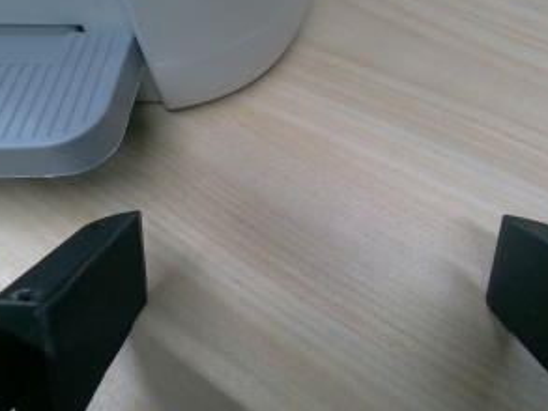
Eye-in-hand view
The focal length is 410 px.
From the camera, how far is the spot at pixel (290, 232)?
Approximately 10.9 centimeters.
